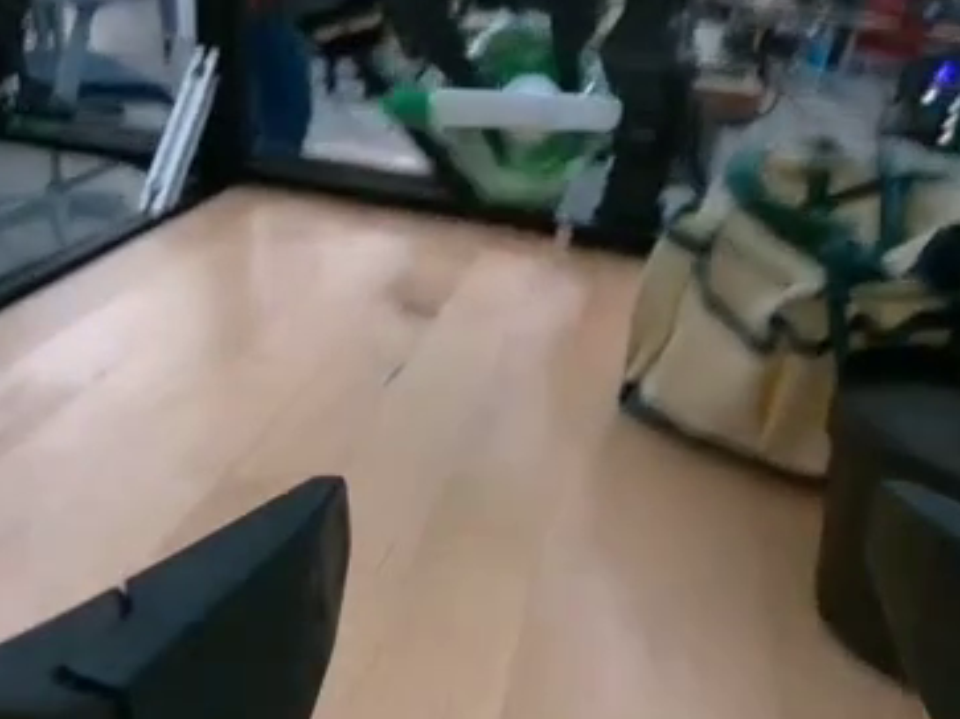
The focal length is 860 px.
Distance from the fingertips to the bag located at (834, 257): 275 mm.
